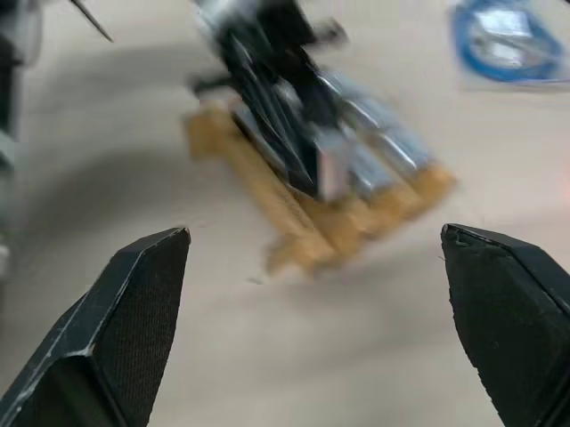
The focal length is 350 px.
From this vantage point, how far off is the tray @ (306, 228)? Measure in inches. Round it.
roughly 10 inches
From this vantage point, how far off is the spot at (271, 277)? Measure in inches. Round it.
roughly 11 inches
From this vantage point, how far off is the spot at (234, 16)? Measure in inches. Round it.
roughly 8 inches
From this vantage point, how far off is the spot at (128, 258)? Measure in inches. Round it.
roughly 3 inches
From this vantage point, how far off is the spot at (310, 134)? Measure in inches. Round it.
roughly 8 inches
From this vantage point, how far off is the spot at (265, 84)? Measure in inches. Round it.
roughly 8 inches
